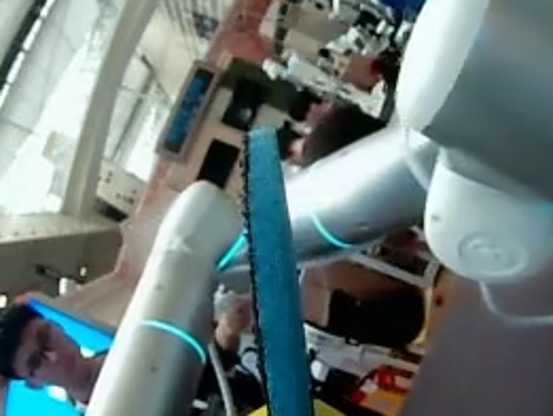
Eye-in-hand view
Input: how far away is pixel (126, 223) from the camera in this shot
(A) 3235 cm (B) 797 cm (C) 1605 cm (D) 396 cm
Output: B
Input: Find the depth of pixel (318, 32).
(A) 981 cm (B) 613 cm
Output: B
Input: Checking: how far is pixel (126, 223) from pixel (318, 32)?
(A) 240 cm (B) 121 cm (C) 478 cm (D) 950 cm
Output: C
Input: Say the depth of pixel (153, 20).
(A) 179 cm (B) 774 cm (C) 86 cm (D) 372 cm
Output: B
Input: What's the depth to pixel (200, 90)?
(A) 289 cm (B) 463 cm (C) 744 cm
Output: C
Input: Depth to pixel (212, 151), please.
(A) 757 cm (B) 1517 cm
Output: A
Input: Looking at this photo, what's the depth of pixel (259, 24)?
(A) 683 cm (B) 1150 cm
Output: A
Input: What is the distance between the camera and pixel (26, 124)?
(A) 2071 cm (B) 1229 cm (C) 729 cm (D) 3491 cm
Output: C
